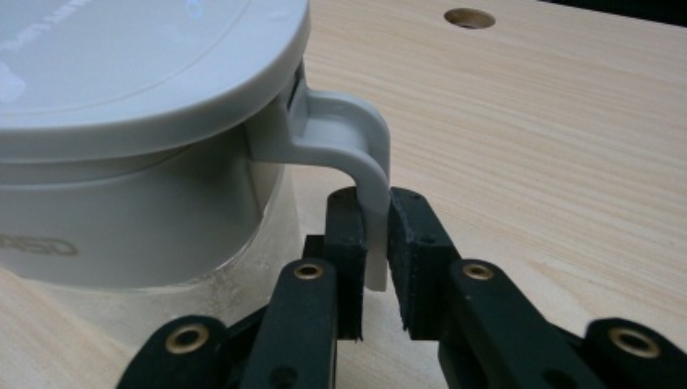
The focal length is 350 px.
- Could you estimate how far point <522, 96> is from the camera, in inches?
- It's about 10.0 inches away.
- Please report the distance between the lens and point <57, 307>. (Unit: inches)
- It's about 5.9 inches away.
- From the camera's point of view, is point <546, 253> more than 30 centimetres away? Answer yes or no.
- No.
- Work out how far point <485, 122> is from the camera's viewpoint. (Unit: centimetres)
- Roughly 23.4 centimetres from the viewpoint.
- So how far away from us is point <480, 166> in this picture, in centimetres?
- Somewhere near 20.6 centimetres.
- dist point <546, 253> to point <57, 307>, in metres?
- roughly 0.221 metres
